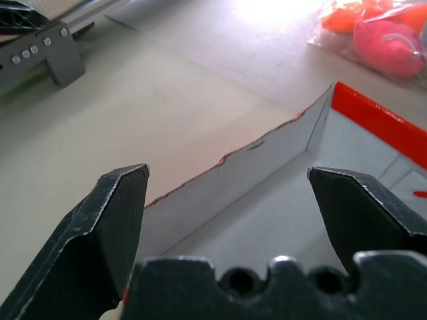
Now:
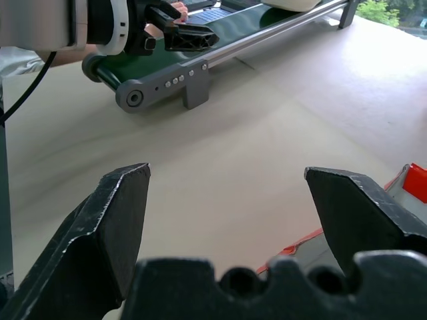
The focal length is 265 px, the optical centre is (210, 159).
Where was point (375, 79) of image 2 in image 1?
[261, 23]
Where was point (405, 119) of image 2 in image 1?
[291, 59]
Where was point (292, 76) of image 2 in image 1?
[178, 31]
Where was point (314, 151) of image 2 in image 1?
[208, 107]
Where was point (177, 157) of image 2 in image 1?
[53, 146]
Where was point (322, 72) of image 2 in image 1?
[209, 23]
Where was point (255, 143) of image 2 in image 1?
[144, 111]
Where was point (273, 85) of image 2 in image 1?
[159, 44]
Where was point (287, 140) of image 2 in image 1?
[178, 101]
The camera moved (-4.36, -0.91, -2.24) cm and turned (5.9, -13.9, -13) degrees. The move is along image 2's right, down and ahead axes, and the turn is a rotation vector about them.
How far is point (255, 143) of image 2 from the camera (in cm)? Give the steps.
In image 1: (144, 111)
Lens distortion: small
With the camera's turn undone = (144, 111) rotated by (-5.9, 13.9, 13) degrees = (218, 134)
Disparity in x = 218 - 255 = -37 px
Pixels from centre = 218 - 210 = 8 px
Depth = (focal length * move right - pixels from centre * move ahead) / disparity = (265 * (-4.36) - 8 * (-2.24)) / (-37) = (-1155.4 - (-17.92)) / (-37) = -1137.48 / (-37) = 30.7 cm
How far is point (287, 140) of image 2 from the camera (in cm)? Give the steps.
In image 1: (178, 101)
Lens distortion: small
With the camera's turn undone = (178, 101) rotated by (-5.9, 13.9, 13) degrees = (253, 130)
Disparity in x = 253 - 287 = -34 px
Pixels from centre = 253 - 210 = 43 px
Depth = (focal length * move right - pixels from centre * move ahead) / disparity = (265 * (-4.36) - 43 * (-2.24)) / (-34) = (-1155.4 - (-96.32)) / (-34) = -1059.08 / (-34) = 31.1 cm
